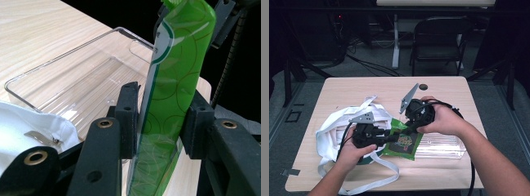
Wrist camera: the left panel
Please determine how far apart the point at 144,140 and the point at 162,102 are. Measure in mm. No need to be exact.
23
the depth at the packet at 176,74 in mm? No need to be exact.
77
Report the depth value at the point at 27,65. Measure in mm. No need to be exact.
333
